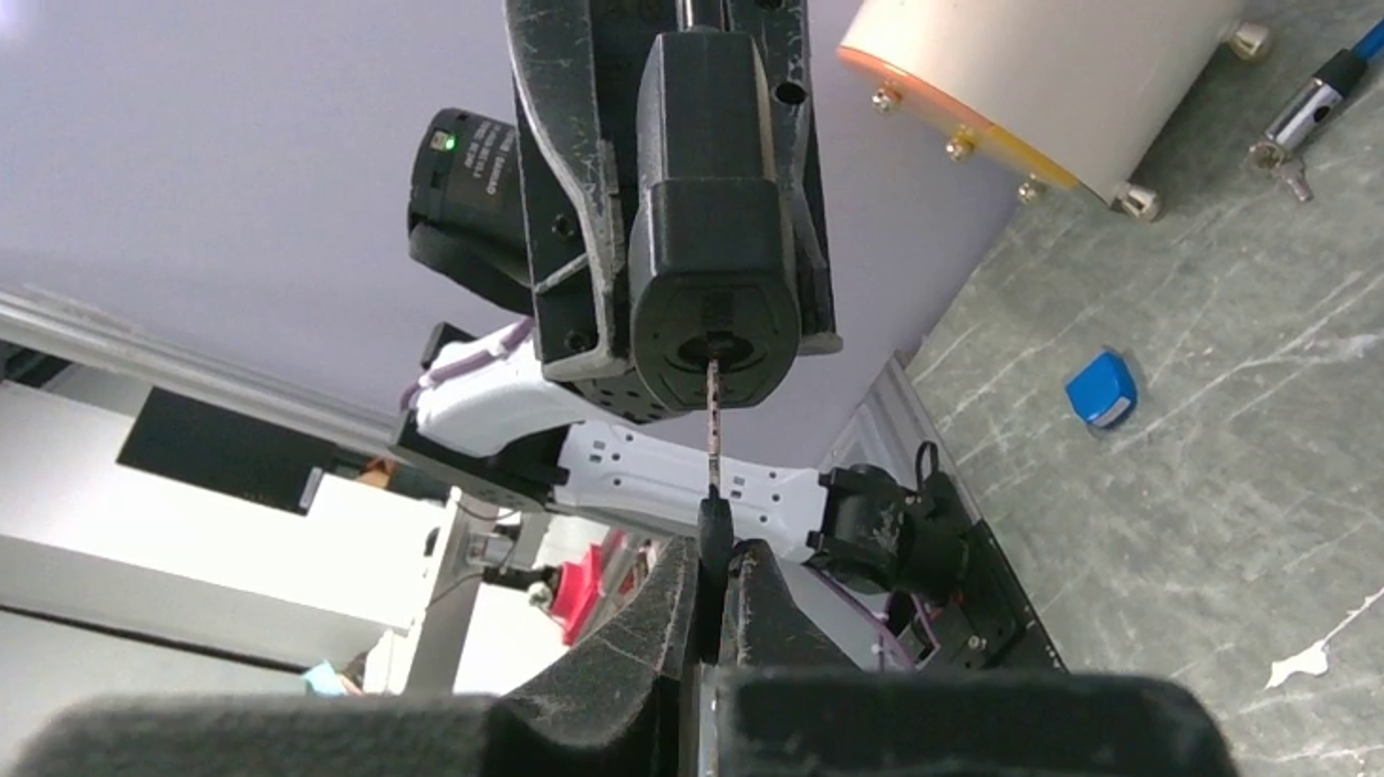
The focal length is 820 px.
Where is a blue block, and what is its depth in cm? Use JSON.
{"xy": [1103, 396], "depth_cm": 58.3}
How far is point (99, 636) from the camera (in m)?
2.974
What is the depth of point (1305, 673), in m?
0.417
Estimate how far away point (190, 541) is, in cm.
306.2
